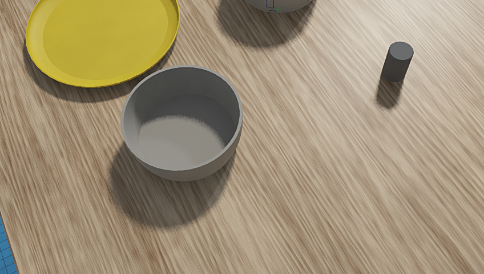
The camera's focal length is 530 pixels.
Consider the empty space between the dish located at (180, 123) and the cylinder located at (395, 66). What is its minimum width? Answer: About 12.2 cm.
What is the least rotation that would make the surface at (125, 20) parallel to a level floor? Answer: About 0 degrees.
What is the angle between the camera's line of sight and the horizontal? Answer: About 62 degrees.
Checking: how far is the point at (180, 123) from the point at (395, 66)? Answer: About 17.4 cm.
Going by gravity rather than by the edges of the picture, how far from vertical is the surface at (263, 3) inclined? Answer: About 7 degrees.
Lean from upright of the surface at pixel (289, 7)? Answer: About 10 degrees.
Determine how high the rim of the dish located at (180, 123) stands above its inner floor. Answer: About 3.0 cm.
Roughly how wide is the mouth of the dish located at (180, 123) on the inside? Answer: About 8.5 cm.
